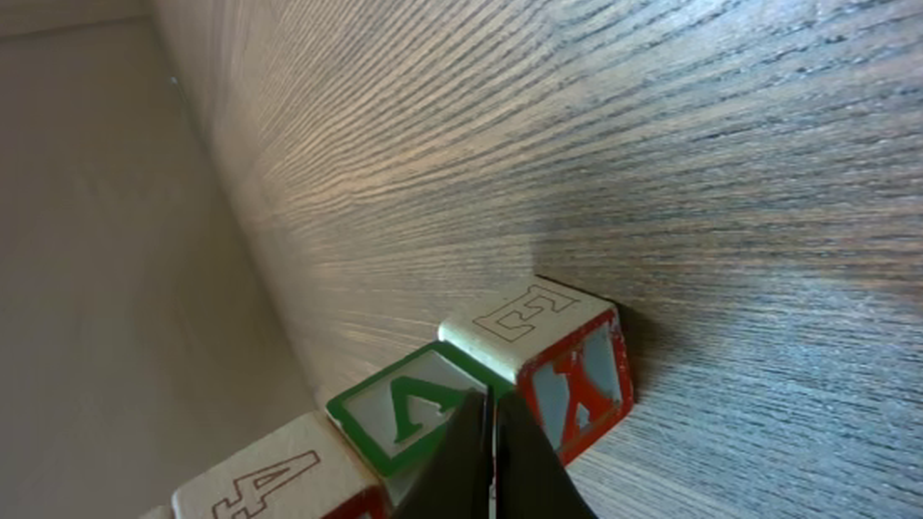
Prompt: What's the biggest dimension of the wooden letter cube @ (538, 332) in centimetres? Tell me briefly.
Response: I make the wooden letter cube @ (538, 332) about 4.0 centimetres.

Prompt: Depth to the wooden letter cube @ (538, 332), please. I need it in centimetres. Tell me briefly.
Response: Roughly 11.5 centimetres.

